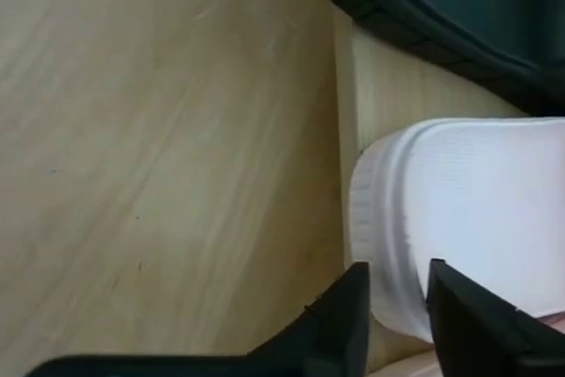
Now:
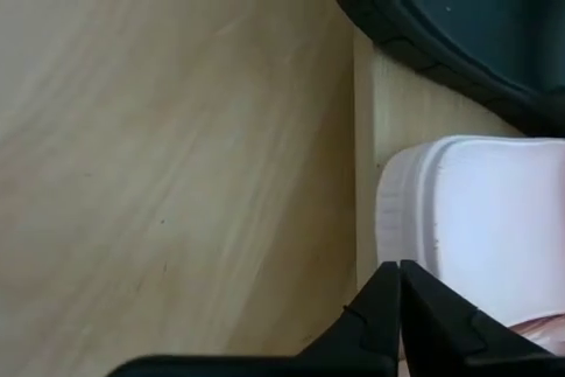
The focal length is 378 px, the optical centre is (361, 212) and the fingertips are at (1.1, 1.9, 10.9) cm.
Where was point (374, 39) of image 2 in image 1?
[353, 15]
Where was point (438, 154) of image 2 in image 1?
[411, 140]
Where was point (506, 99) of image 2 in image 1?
[507, 77]
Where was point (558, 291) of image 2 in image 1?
out of view
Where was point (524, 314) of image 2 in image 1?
[534, 310]
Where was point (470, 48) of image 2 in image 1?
[460, 19]
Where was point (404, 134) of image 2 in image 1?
[392, 119]
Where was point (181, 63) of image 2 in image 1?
[154, 52]
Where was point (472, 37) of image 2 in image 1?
[462, 9]
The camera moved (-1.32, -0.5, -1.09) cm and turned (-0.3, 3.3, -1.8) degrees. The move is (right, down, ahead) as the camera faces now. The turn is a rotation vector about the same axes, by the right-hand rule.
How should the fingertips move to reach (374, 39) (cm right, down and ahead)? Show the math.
In image 1: (353, 15)
Lens distortion: small
With the camera's turn undone = (353, 15) rotated by (0.3, -3.3, 1.8) degrees = (337, 11)
Disparity in x = 337 - 374 = -37 px
Pixels from centre = 337 - 361 = -24 px
Depth = (focal length * move right - pixels from centre * move ahead) / disparity = (378 * (-1.32) - (-24) * (-1.09)) / (-37) = (-498.96 - 26.16) / (-37) = -525.12 / (-37) = 14.2 cm
Right of the camera = (x - centre x) * depth / focal length = (374 - 361) * 14.2 / 378 = 0.5 cm
Down from the camera = (y - centre y) * depth / focal length = (39 - 212) * 14.2 / 378 = -6.5 cm
From the fingertips = (right, down, depth) - fingertips = (0.5, -6.5, 14.2) - (1.1, 1.9, 10.9) = (-0.6, -8.4, 3.3) cm
Between the fingers? no
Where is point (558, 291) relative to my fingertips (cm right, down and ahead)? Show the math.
In image 1: out of view, so can't triangulate
Depth ≈ 18.5 cm
Right of the camera ≈ 9.8 cm
Down from the camera ≈ 3.9 cm
From the fingertips = (right, down, depth) - fingertips = (9.8, 3.9, 18.5) - (1.1, 1.9, 10.9) = (8.7, 2.0, 7.6) cm
Between the fingers? no
